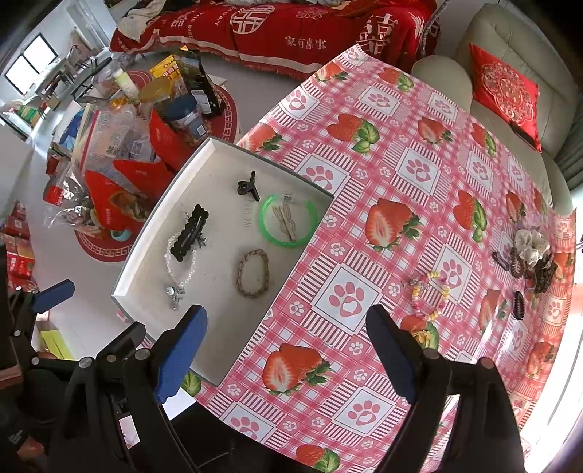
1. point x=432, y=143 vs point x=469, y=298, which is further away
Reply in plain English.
The more distant is point x=432, y=143.
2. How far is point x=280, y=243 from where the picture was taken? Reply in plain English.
Roughly 0.290 metres.
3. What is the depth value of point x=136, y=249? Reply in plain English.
0.280 metres.
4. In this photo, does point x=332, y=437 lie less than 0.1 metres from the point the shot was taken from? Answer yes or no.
no
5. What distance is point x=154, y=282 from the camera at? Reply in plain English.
Estimated at 0.293 metres.
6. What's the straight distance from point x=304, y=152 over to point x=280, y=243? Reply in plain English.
Just about 0.158 metres.
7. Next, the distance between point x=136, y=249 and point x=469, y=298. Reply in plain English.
Roughly 0.521 metres.
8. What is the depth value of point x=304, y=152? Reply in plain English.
Approximately 0.335 metres.
